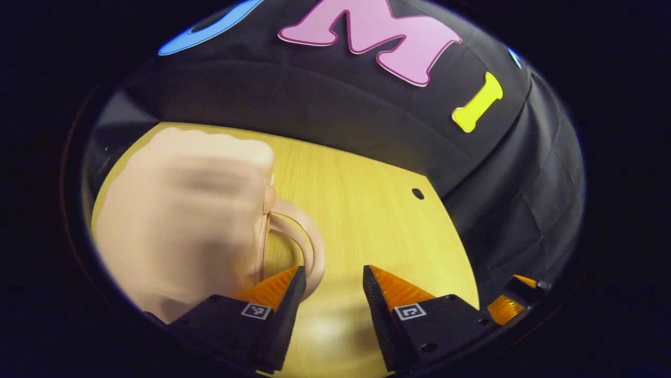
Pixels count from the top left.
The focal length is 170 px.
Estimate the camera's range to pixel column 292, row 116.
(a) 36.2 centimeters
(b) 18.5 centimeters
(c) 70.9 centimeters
(a) 36.2 centimeters
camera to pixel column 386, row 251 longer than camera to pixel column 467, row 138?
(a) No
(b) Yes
(a) No
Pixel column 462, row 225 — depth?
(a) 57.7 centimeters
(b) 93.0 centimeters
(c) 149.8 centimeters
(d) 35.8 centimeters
(a) 57.7 centimeters
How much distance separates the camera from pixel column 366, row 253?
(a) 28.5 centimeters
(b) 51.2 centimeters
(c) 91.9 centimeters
(a) 28.5 centimeters
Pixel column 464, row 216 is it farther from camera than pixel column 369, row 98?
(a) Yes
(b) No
(a) Yes
